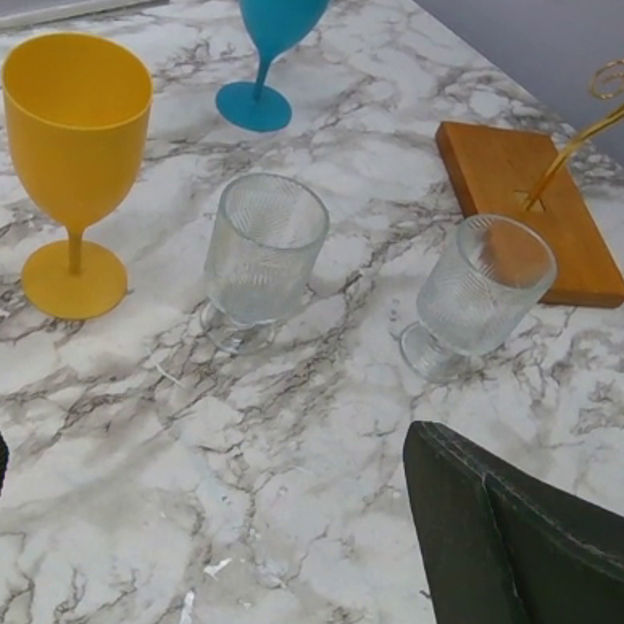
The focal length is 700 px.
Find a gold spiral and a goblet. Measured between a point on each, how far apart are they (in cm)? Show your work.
Gold spiral: at (621, 74), depth ~ 66.9 cm
Goblet: at (76, 83), depth ~ 41.0 cm
Difference across the image ~ 47.9 cm
Depth difference = 66.9 - 41.0 = 25.9 cm
Straight-line distance = sqrt(difference across the image**2 + depth difference**2) = sqrt(47.9**2 + 25.9**2) = 54.5 cm
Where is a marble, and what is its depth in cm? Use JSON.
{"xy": [199, 592], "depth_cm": 39.4}
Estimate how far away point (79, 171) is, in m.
0.377
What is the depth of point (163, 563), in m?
0.400
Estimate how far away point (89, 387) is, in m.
0.456
